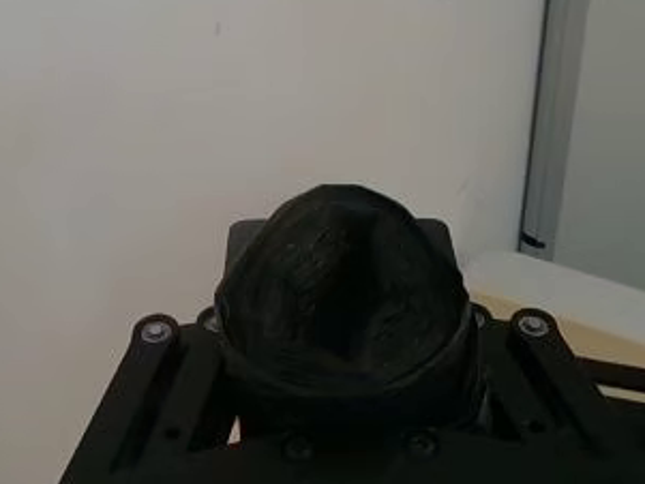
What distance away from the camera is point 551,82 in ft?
2.41

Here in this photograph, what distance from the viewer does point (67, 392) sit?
294 millimetres

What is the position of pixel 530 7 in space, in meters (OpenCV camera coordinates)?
(0.167, -0.189, 0.665)

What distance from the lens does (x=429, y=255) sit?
0.459 ft

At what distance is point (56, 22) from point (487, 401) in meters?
0.17

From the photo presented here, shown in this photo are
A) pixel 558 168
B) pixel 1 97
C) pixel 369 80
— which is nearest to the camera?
pixel 1 97

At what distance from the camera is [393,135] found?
0.48 m

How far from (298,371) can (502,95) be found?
1.848 feet

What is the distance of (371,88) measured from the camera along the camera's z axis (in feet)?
1.45

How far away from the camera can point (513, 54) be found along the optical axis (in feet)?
2.15

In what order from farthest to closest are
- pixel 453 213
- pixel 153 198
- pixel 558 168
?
pixel 558 168 → pixel 453 213 → pixel 153 198

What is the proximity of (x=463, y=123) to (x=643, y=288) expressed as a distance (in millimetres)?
297

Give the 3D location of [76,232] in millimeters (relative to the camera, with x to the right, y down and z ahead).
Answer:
(-80, -3, 274)

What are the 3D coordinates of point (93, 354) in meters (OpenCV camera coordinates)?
(-0.080, 0.039, 0.300)

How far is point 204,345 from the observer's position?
0.481 ft

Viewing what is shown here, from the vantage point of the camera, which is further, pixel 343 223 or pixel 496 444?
pixel 343 223

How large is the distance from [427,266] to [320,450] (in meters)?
0.04

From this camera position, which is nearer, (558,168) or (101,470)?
(101,470)

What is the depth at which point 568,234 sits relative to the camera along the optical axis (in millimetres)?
793

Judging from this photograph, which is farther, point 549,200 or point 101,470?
point 549,200

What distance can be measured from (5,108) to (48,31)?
2.6 centimetres

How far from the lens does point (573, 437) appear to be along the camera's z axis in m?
0.12

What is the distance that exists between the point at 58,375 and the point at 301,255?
17.4cm
